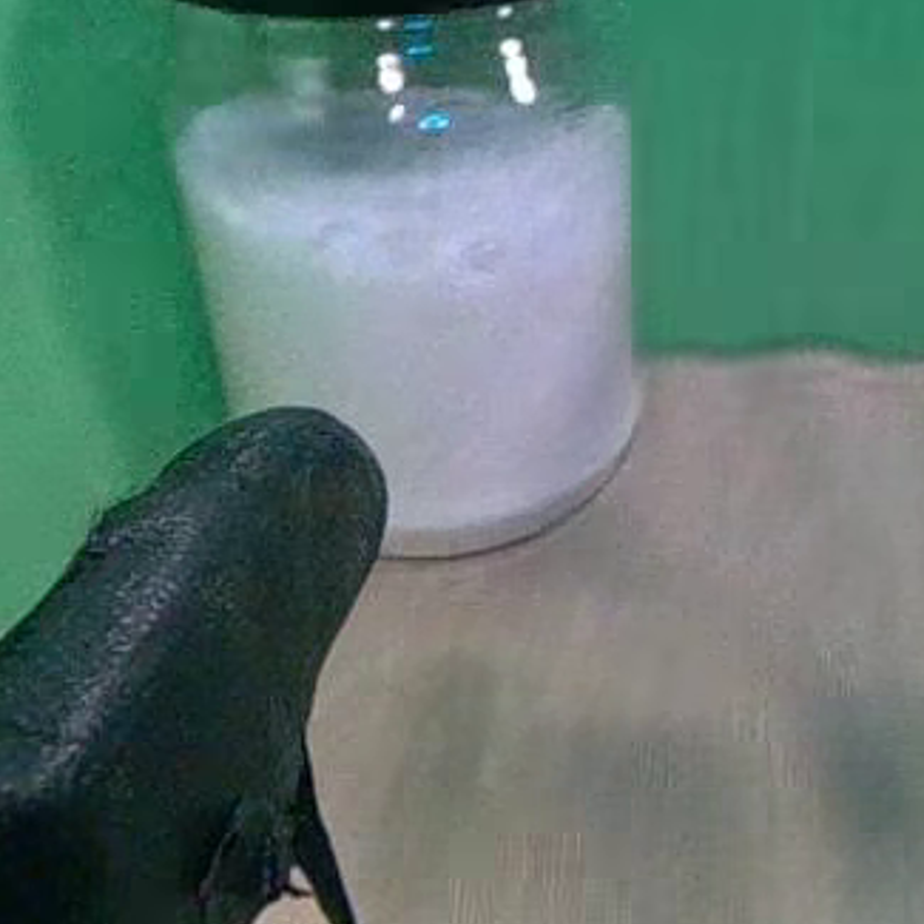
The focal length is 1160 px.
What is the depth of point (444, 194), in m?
0.24
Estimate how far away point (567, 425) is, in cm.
28.4
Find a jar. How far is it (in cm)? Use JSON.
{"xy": [399, 135], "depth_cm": 23.2}
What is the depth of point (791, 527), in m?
0.30
